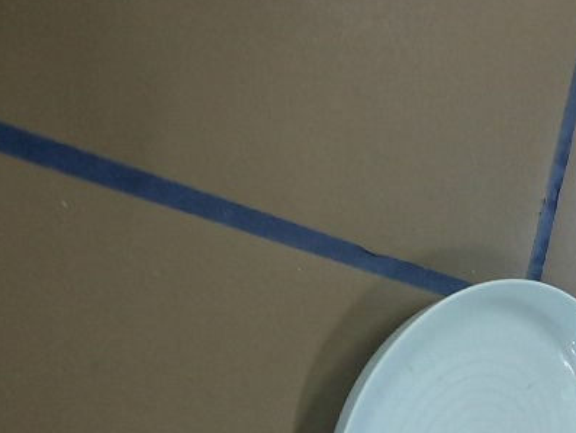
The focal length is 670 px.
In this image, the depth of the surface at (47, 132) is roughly 24 cm.
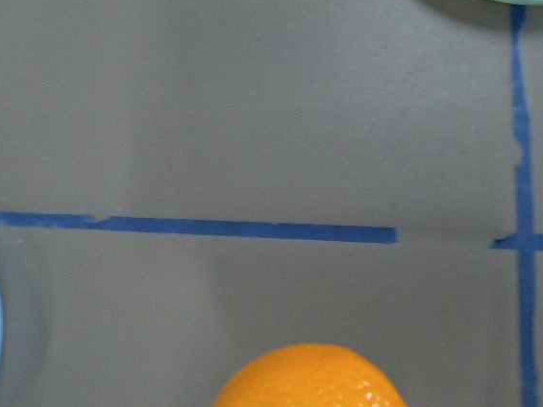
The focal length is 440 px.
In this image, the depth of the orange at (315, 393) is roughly 15 cm.
